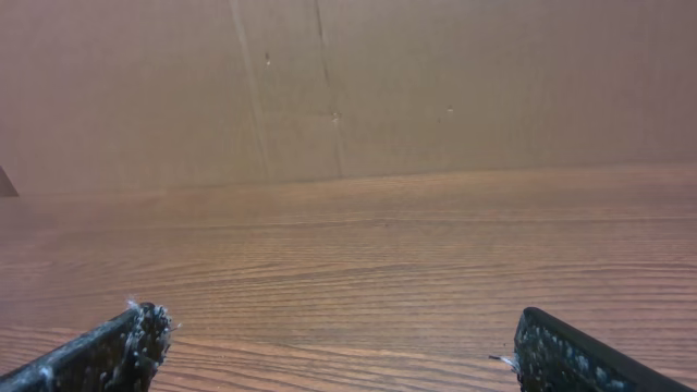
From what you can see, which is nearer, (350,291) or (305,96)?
(350,291)

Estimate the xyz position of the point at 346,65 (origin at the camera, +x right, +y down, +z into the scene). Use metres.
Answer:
(0.003, -0.209, 0.572)

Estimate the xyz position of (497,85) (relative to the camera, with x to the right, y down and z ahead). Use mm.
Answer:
(233, -168, 540)

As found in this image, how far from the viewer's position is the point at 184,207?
64.4 cm

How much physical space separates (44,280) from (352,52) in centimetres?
55.9

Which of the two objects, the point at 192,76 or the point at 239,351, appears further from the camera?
the point at 192,76

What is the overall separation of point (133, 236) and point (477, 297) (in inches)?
20.68

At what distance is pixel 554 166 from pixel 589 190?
0.092m

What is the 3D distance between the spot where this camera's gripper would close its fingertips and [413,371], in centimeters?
22.2

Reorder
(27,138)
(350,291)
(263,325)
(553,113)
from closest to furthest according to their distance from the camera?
(263,325) → (350,291) → (553,113) → (27,138)

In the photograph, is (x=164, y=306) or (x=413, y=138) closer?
(x=164, y=306)

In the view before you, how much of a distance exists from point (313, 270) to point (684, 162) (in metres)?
0.565

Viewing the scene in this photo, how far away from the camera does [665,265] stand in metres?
0.342

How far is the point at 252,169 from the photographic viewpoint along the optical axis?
69.0cm

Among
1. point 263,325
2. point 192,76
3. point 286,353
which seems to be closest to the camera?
point 286,353

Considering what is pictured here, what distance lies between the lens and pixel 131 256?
512 millimetres

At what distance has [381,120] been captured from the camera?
1.967ft

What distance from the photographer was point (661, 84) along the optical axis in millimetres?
496

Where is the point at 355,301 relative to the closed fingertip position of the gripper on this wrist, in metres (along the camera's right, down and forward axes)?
(0.011, 0.074, 0.268)

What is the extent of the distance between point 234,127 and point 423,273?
453 millimetres

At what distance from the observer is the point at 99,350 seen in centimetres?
6.9

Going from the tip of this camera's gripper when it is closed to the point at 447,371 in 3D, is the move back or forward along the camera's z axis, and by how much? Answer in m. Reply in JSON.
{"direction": "forward", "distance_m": 0.182}

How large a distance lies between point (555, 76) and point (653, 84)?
0.428 ft

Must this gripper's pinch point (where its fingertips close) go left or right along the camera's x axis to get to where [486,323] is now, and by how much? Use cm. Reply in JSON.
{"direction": "right", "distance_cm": 12.6}

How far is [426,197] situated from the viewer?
54.0cm

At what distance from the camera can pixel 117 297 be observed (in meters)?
0.428

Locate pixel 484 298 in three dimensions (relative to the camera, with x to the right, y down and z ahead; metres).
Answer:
(0.134, 0.101, 0.340)
